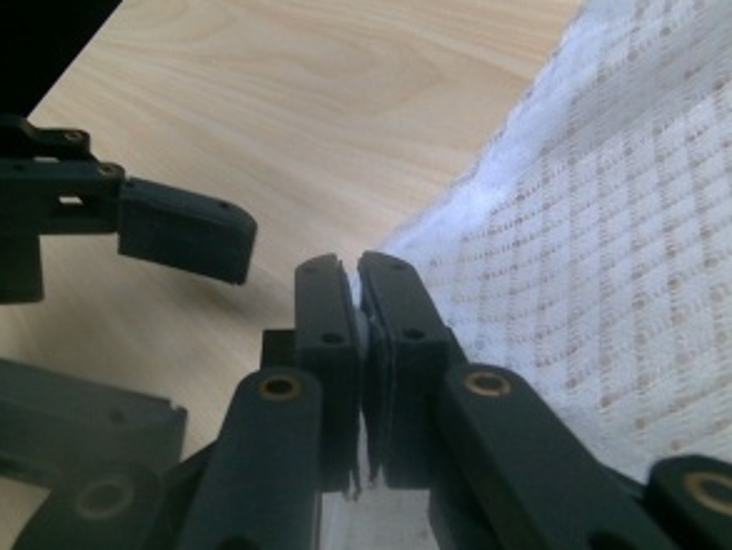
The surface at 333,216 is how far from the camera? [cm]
18.3cm
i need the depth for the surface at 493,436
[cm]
6.1cm
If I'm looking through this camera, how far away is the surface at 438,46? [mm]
195mm
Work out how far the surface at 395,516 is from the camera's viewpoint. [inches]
4.6in
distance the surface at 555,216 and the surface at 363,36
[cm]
11.5cm
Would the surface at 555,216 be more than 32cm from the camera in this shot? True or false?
false
